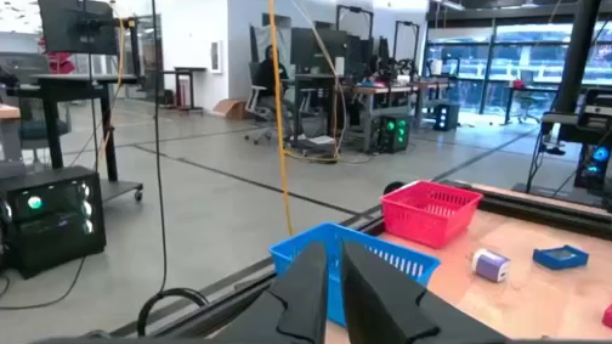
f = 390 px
Please estimate how far pixel (208, 146) lies from pixel (113, 189).
(A) 1.86 m
(B) 0.42 m
(C) 0.89 m
(D) 0.20 m
(A)
Of pixel (113, 189) and pixel (75, 9), which sits deeper in the scene?
(A) pixel (113, 189)
(B) pixel (75, 9)
(A)
Measure the straight-line distance from pixel (557, 12) to pixel (442, 295).
(A) 1.45 m
(B) 3.49 m
(C) 5.41 m
(D) 2.25 m
(C)
Pixel (173, 124) from pixel (75, 9), distance?
(A) 1.90 m
(B) 3.16 m
(C) 5.25 m
(D) 8.72 m
(B)
which one closer to camera, pixel (458, 139) or pixel (442, 295)?
(A) pixel (458, 139)
(B) pixel (442, 295)
(B)
Can you tell how far pixel (208, 146) is from the camera?
(A) 4.57 m
(B) 6.93 m
(A)
